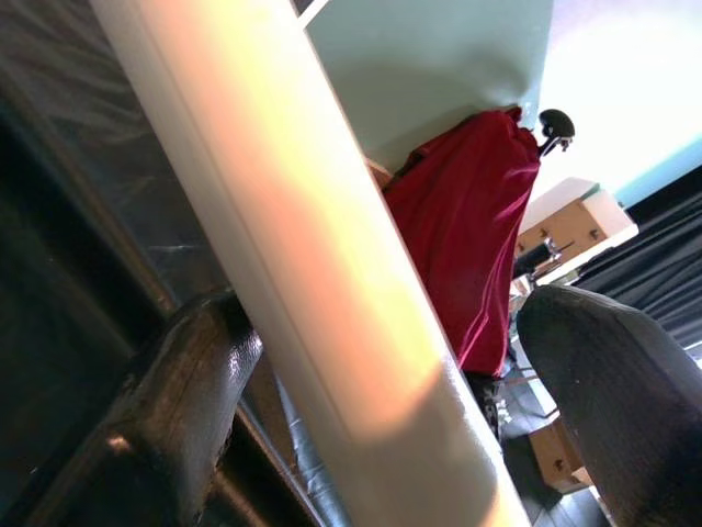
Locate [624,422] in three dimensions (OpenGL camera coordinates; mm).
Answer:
(40, -24, -66)

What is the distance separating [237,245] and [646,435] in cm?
6.7

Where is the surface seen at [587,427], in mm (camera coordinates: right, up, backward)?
(39, -27, -75)

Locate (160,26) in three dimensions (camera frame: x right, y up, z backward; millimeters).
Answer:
(-31, 37, -70)

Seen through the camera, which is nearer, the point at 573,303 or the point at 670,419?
the point at 670,419

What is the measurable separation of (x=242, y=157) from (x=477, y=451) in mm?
63

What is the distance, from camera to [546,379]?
0.089m

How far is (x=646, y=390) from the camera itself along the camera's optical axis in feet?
0.207

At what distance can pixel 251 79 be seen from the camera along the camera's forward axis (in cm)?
7.1

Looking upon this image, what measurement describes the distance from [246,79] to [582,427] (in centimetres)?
8.0

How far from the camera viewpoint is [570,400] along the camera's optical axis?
0.259 ft

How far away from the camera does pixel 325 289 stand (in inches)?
2.79

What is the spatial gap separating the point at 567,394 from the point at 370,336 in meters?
0.039

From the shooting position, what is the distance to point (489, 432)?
0.083 m

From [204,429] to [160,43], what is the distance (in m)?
0.061

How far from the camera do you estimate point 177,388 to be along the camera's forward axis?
0.063 meters

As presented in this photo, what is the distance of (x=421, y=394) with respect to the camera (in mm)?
73

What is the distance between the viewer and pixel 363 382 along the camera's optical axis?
7.1 cm

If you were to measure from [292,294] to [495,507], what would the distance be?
0.050 metres
